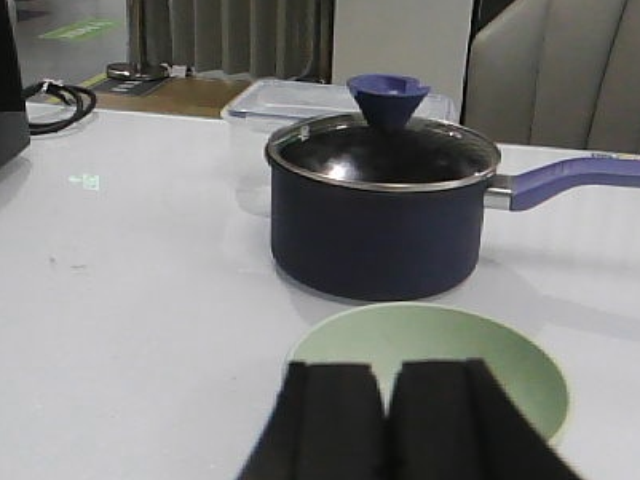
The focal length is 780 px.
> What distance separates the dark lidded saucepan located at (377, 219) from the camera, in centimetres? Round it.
51
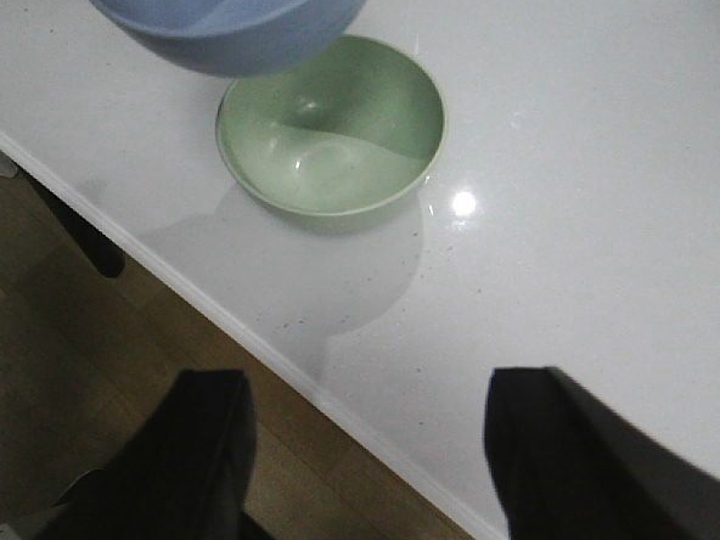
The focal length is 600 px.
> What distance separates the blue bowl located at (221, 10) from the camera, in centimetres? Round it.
30
